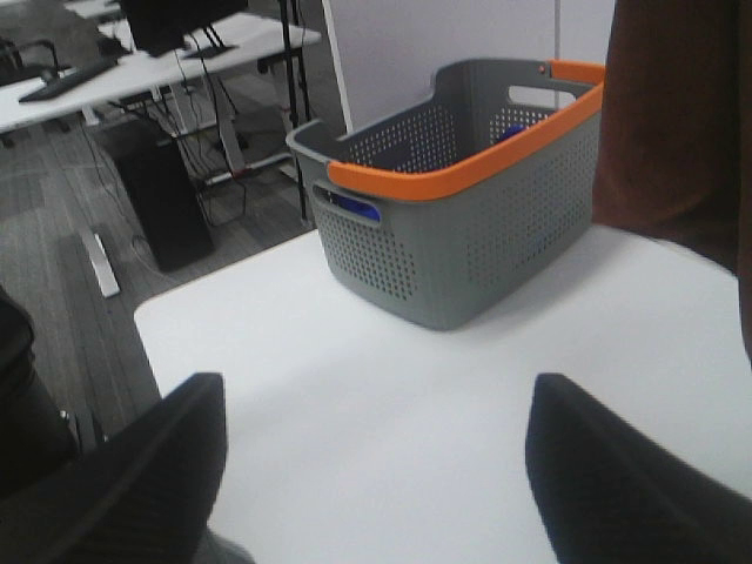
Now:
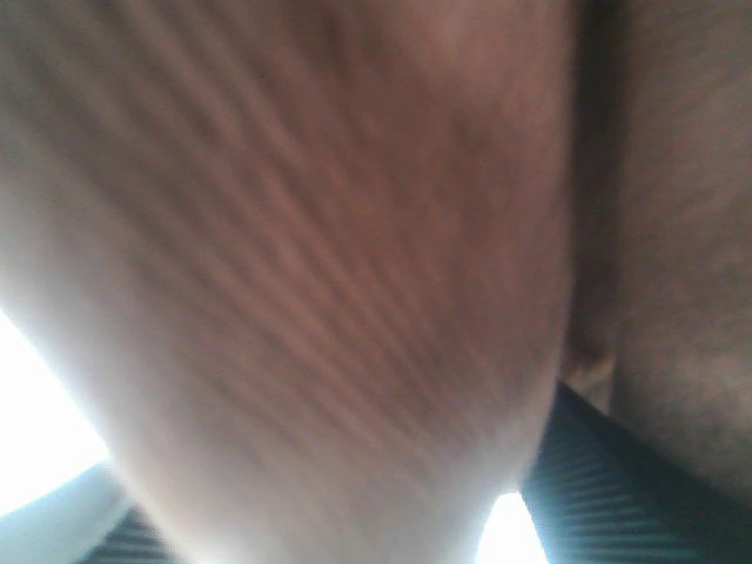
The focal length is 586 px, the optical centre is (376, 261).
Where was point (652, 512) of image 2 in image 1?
on the gripper
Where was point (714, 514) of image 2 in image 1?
on the gripper
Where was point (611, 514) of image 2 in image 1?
on the gripper
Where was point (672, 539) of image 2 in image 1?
on the gripper
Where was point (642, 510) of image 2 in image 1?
on the gripper
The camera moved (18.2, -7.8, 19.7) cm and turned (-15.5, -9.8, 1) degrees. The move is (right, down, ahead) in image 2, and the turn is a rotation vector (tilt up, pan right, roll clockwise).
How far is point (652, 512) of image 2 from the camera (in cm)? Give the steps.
Same point in image 1: it moves with the camera, so can't triangulate
Estimated depth: about 7.1 cm
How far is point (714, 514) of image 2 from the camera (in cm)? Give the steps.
Same point in image 1: it moves with the camera, so can't triangulate
Estimated depth: about 7.1 cm
